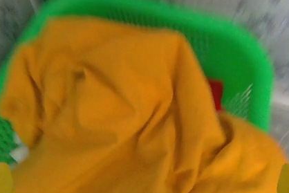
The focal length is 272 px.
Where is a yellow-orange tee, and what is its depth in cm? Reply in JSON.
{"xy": [117, 118], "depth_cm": 22.6}
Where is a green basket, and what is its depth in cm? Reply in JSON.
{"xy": [241, 69], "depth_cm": 30.5}
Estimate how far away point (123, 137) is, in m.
0.22
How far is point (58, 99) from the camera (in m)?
0.24
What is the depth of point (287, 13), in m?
0.28
